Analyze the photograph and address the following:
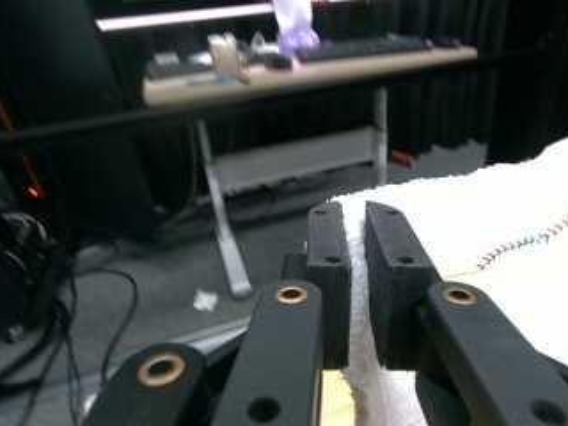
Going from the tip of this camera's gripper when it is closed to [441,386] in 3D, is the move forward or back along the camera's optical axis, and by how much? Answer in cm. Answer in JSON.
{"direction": "back", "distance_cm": 4.5}

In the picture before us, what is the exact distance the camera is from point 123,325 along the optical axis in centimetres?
135.0

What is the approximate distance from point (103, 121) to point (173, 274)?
0.85 meters

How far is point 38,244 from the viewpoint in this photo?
61.34 inches

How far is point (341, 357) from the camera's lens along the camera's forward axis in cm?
8.2

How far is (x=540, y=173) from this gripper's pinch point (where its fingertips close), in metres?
0.07

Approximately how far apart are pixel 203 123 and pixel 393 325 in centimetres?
142.9

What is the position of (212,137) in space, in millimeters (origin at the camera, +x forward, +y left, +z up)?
(1733, 314, 333)

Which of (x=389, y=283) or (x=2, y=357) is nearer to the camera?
(x=389, y=283)

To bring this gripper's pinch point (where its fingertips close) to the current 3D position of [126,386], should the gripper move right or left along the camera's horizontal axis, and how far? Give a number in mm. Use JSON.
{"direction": "left", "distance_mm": 40}

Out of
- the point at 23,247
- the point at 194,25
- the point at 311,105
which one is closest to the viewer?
the point at 194,25

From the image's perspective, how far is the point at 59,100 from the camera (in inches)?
55.32

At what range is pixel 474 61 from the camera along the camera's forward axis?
103.3 centimetres

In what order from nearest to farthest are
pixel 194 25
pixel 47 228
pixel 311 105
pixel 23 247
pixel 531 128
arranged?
pixel 531 128, pixel 194 25, pixel 23 247, pixel 47 228, pixel 311 105

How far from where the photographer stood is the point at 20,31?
134.4 cm

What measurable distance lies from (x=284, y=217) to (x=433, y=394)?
1766mm

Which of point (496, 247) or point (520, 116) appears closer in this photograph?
point (496, 247)

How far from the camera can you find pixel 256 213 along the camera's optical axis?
1.88 metres

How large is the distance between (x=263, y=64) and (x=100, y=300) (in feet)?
3.39

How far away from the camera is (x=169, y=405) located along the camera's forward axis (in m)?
0.05

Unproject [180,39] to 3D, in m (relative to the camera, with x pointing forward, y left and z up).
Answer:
(1.376, 0.360, 0.606)

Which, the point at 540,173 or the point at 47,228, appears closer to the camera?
the point at 540,173

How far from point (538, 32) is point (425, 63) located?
0.40 metres

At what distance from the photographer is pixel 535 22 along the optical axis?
1.07 m

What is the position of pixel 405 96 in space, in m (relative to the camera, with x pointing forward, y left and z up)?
(2.090, -0.676, 0.646)

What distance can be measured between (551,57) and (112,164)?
1.46 meters

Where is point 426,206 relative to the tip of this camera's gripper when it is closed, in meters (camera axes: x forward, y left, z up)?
(0.007, -0.027, 0.010)
